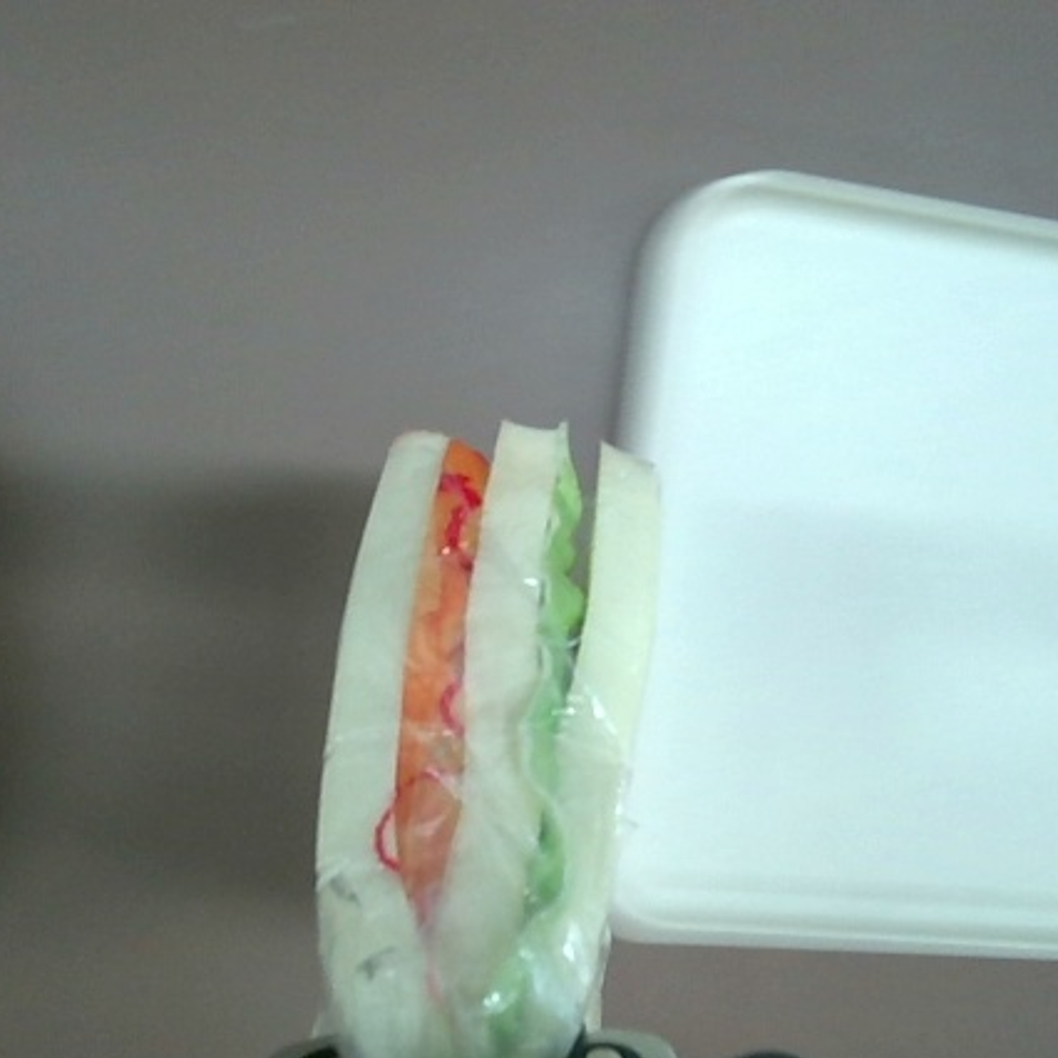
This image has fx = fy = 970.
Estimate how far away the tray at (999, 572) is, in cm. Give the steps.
Physical size ≈ 27.7 cm
Opposite edges: (996, 954), (1027, 222)
Apparent size = √((1027 - 996)² + (954 - 222)²) = 733 px
Distance from the camera = focal length × physical size / apparent size = 970 × 27.7 / 733 = 36.7 cm
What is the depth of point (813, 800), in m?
0.36
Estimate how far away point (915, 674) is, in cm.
35.7
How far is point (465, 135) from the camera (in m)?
0.30
